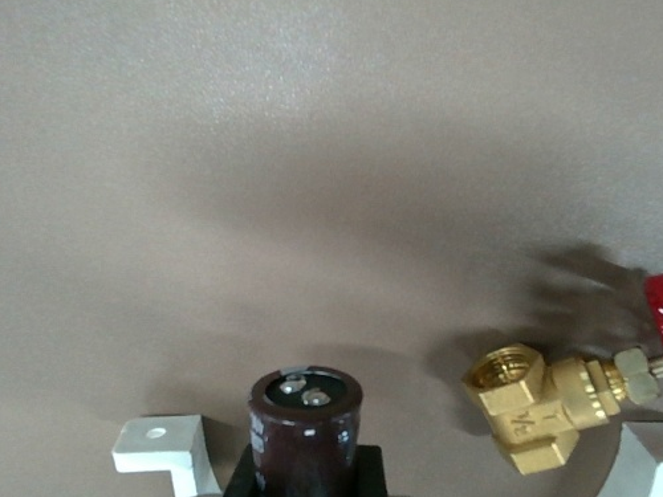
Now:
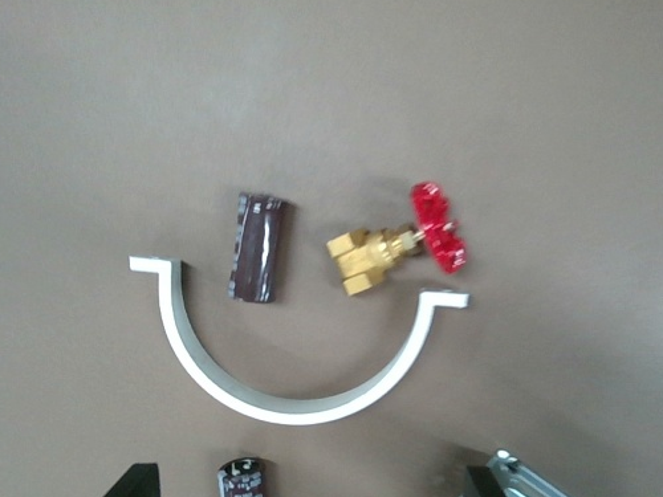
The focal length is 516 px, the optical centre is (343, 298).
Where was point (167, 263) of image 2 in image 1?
[183, 451]
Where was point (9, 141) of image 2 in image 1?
out of view
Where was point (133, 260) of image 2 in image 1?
[120, 457]
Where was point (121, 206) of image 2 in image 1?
[77, 335]
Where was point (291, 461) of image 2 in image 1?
out of view
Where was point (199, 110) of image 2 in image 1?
[197, 150]
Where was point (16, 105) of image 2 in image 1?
out of view
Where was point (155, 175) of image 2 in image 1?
[131, 278]
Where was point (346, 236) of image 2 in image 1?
[519, 387]
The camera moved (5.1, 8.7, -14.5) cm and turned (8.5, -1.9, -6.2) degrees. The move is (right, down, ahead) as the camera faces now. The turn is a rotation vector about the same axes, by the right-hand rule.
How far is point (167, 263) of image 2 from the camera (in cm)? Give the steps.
In image 1: (183, 451)
Lens distortion: small
With the camera's turn undone = (183, 451) rotated by (-8.5, 1.9, 6.2) degrees = (173, 518)
Disparity in y = 518 − 263 = 255 px
Pixels from centre = 518 − 298 = 220 px
Depth = (focal length × move down − pixels from centre × move ahead) ÷ disparity = (516 × 8.7 − 220 × (-14.5)) ÷ 255 = (4489.2 − (-3190)) ÷ 255 = 7679.2 ÷ 255 = 30.1 cm
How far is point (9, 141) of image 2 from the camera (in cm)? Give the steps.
In image 1: out of view, so can't triangulate
Estimated depth ≈ 32.0 cm
